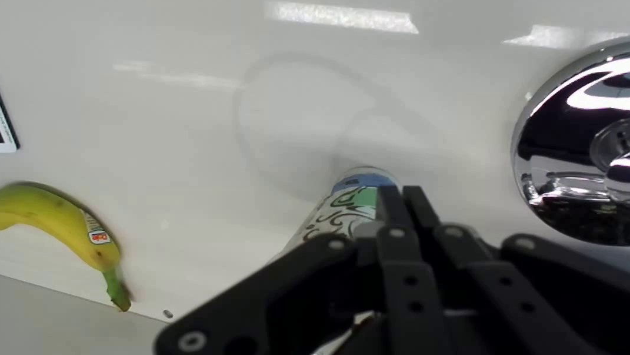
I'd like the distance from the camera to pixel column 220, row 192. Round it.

15 in

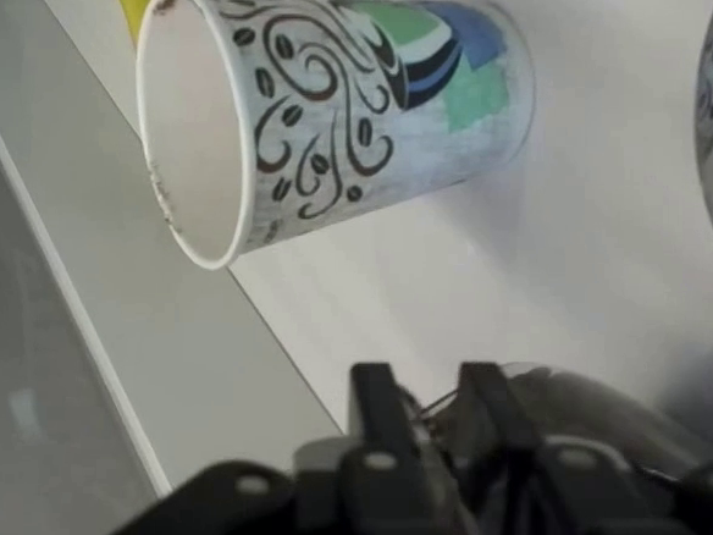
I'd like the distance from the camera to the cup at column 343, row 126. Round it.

11 in

